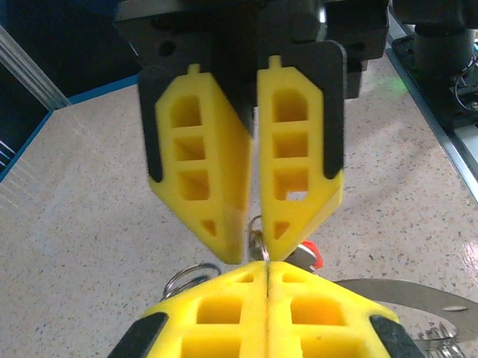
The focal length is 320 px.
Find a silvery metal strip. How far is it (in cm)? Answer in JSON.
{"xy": [15, 59], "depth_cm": 69.1}
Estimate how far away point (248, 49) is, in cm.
12.0
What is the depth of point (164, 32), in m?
0.110
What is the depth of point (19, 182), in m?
0.561
